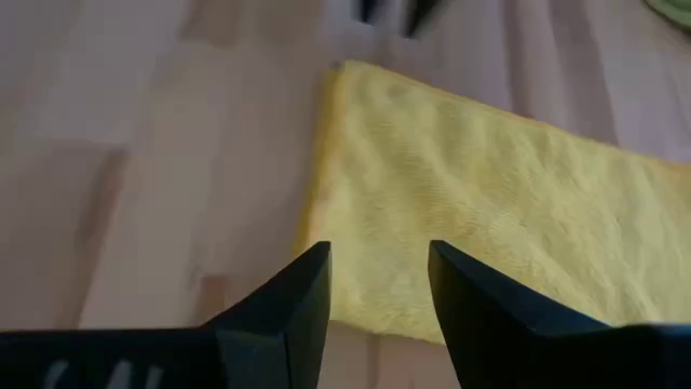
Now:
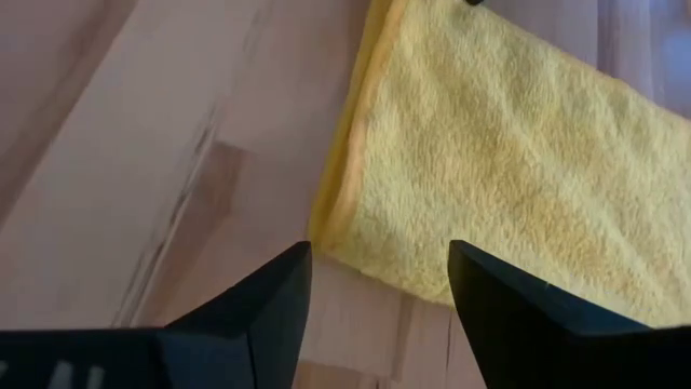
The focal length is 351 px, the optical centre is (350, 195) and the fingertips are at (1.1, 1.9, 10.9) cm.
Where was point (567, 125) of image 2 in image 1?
[494, 170]
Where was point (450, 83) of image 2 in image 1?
[390, 152]
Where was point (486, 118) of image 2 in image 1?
[422, 176]
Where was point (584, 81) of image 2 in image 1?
[509, 129]
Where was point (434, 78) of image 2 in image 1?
[377, 149]
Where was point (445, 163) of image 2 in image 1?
[390, 220]
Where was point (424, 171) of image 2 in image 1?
[374, 230]
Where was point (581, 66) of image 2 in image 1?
[505, 116]
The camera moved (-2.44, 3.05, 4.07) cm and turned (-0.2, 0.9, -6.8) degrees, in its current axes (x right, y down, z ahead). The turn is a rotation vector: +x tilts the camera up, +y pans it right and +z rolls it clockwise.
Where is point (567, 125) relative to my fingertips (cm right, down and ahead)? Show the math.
Match in image 1: (494, 170)
Lens distortion: small
With the camera's turn undone = (494, 170) rotated by (0.2, -0.9, 6.8) degrees = (490, 186)
Disparity in x = 490 - 567 = -77 px
Pixels from centre = 490 - 350 = 140 px
Depth = (focal length * move right - pixels from centre * move ahead) / disparity = (351 * (-2.44) - 140 * 4.07) / (-77) = (-856.44 - 569.8) / (-77) = -1426.24 / (-77) = 18.5 cm
Right of the camera = (x - centre x) * depth / focal length = (567 - 350) * 18.5 / 351 = 11.4 cm
Down from the camera = (y - centre y) * depth / focal length = (125 - 195) * 18.5 / 351 = -3.7 cm
From the fingertips = (right, down, depth) - fingertips = (11.4, -3.7, 18.5) - (1.1, 1.9, 10.9) = (10.3, -5.6, 7.6) cm
Would the fingertips close on that exact spot? no
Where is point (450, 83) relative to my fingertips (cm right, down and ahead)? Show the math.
Match in image 1: (390, 152)
Lens distortion: small
With the camera's turn undone = (390, 152) rotated by (0.2, -0.9, 6.8) degrees = (389, 156)
Disparity in y = 156 - 83 = 73 px
Pixels from centre = 156 - 195 = -39 px
Depth = (focal length * move down - pixels from centre * move ahead) / disparity = (351 * 3.05 - (-39) * 4.07) / 73 = (1070.55 - (-158.73)) / 73 = 1229.28 / 73 = 16.8 cm
Right of the camera = (x - centre x) * depth / focal length = (450 - 350) * 16.8 / 351 = 4.8 cm
Down from the camera = (y - centre y) * depth / focal length = (83 - 195) * 16.8 / 351 = -5.4 cm
From the fingertips = (right, down, depth) - fingertips = (4.8, -5.4, 16.8) - (1.1, 1.9, 10.9) = (3.7, -7.3, 5.9) cm
Would the fingertips close on that exact spot? no
